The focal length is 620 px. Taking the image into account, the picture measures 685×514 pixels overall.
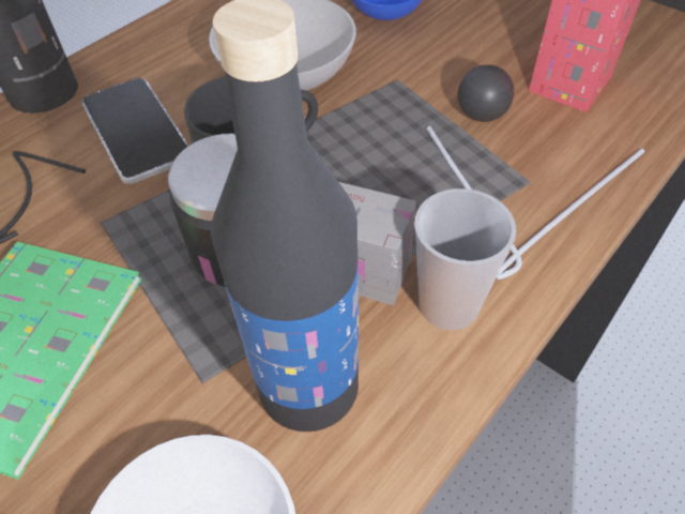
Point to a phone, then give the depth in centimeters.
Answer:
[134,130], 63.9 centimeters

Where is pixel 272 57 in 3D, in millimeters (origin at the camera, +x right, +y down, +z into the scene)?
(-26, -73, 227)

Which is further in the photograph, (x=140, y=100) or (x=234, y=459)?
(x=140, y=100)

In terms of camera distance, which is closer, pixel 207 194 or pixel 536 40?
pixel 207 194

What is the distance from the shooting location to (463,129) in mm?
639

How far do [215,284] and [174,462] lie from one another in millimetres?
163

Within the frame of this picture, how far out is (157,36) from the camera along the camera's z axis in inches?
29.79

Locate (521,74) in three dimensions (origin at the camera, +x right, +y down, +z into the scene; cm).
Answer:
(20.1, -20.5, 69.3)

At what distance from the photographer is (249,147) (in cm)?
26.2

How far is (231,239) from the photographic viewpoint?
29.6cm

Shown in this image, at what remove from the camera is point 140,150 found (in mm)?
619

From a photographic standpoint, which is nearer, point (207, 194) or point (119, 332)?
point (207, 194)

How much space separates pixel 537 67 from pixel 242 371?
0.44 metres

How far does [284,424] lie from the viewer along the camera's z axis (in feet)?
1.45

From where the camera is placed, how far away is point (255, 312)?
32.5 centimetres

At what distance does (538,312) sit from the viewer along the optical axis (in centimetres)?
50.1

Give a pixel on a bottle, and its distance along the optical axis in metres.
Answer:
(285, 229), 0.284 metres

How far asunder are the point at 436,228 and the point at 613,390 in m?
1.12

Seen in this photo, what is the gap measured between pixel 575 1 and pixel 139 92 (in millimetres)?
455

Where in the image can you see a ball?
(486, 93)
